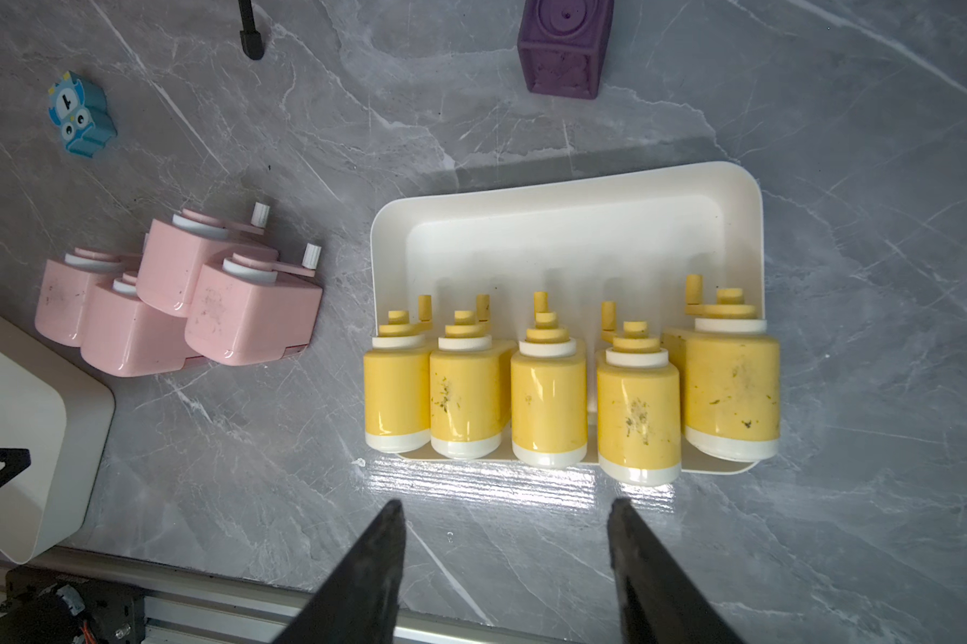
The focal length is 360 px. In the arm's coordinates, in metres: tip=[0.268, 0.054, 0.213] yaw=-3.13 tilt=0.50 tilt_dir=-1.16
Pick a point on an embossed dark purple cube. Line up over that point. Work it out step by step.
Embossed dark purple cube: at (564, 30)
Where the gripper would land: (552, 406)
Gap right in the picture: about 0.004 m
Gap up in the picture: about 0.221 m
Picture right, in the arm's axes = (cos(yaw), sin(yaw)) = (cos(-3.13), sin(-3.13)) = (-1.000, -0.012)
Picture up, in the arm's axes = (-sin(yaw), cos(yaw)) = (0.012, -1.000)
Move = gap right * picture right + gap up * picture up = 0.004 * (-1.000, -0.012) + 0.221 * (0.012, -1.000) = (-0.001, -0.221) m
Target = tip + move = (0.268, 0.054) + (-0.001, -0.221) = (0.267, -0.167) m
Length of the move = sqrt((-0.001)^2 + (-0.221)^2) = 0.221 m
Already lined up (within 0.02 m)? 0.221 >= 0.02, so no
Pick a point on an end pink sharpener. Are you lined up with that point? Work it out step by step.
End pink sharpener: at (254, 307)
Where the gripper would land: (552, 406)
Gap right in the picture: about -0.220 m
Gap up in the picture: about 0.052 m
Picture right, in the arm's axes = (cos(yaw), sin(yaw)) = (cos(-3.13), sin(-3.13)) = (-1.000, -0.012)
Picture up, in the arm's axes = (-sin(yaw), cos(yaw)) = (0.012, -1.000)
Move = gap right * picture right + gap up * picture up = -0.220 * (-1.000, -0.012) + 0.052 * (0.012, -1.000) = (0.221, -0.049) m
Target = tip + move = (0.268, 0.054) + (0.221, -0.049) = (0.489, 0.005) m
Length of the move = sqrt(0.221^2 + (-0.049)^2) = 0.226 m
Lined up (within 0.02 m)? 0.226 >= 0.02, so no
